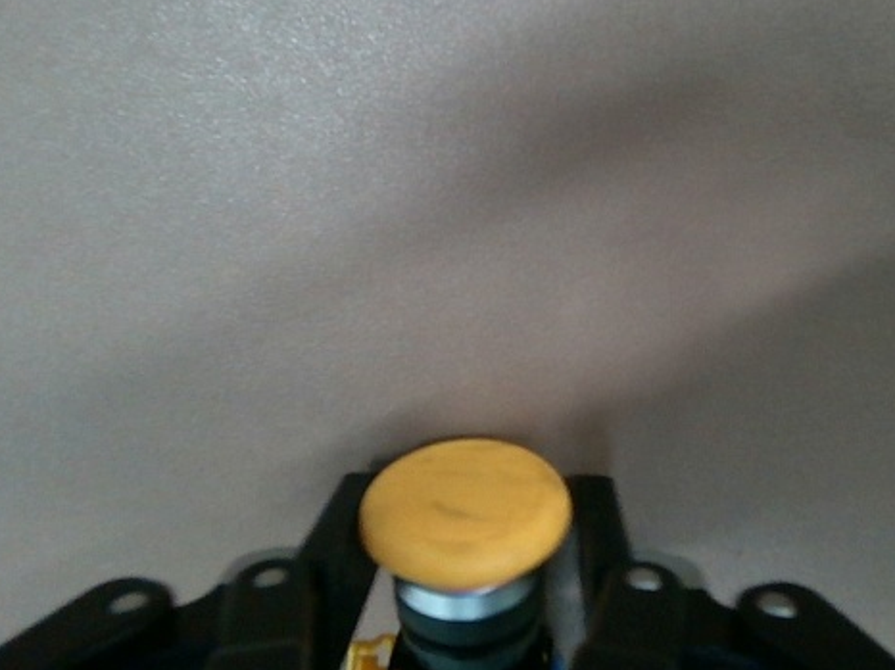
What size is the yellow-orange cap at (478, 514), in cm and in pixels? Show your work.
Real size ~ 3.9 cm
Opposite edges: (360, 514), (569, 514)
Size in the image = 569 - 360 = 209 px
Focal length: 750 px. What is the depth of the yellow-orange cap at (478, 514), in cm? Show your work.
Distance = focal length * real size / size in the image = 750 * 3.9 / 209 = 14.0 cm
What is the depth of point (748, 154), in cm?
13.7
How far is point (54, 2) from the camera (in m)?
0.139
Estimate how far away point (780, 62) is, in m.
0.133
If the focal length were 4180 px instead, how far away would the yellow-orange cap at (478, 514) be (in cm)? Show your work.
Distance = focal length * real size / size in the image = 4180 * 3.9 / 209 = 78.0 cm
